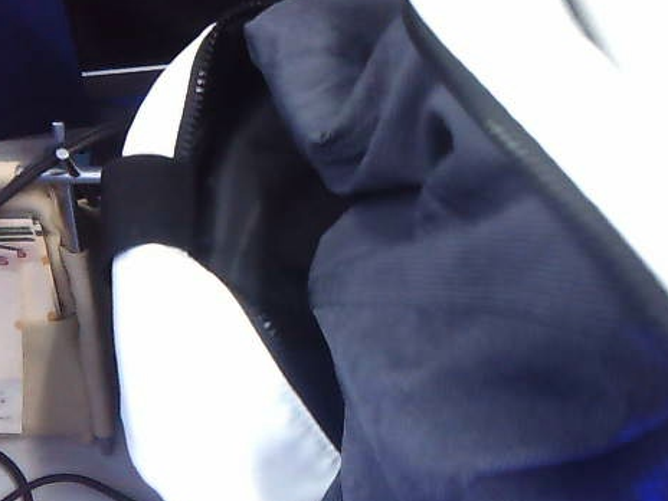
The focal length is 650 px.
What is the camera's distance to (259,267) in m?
0.240

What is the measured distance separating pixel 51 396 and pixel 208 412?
0.168 metres

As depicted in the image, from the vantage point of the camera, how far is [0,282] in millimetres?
315

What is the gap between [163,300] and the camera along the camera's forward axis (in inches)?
8.94

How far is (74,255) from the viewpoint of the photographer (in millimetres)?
313

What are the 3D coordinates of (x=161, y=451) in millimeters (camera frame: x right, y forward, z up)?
(-55, 215, -65)

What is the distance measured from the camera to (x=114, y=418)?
0.363 metres

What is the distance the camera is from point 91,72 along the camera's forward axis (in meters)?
0.342

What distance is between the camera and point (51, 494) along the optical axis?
1.147ft

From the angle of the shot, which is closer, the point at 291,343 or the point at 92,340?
the point at 291,343

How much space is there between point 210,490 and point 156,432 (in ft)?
0.084

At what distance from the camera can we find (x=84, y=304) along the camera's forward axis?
0.326m

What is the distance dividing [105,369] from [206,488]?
15.4 cm

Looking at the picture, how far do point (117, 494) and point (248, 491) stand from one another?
0.537 ft

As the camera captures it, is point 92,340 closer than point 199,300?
No

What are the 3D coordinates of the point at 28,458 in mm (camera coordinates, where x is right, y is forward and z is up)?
(-161, 361, -110)

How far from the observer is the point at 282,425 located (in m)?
0.216

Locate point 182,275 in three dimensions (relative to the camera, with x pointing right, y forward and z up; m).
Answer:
(-0.052, 0.230, -0.009)

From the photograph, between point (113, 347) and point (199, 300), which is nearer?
point (199, 300)

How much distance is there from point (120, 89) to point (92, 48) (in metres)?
0.023

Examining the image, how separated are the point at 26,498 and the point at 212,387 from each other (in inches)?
7.46
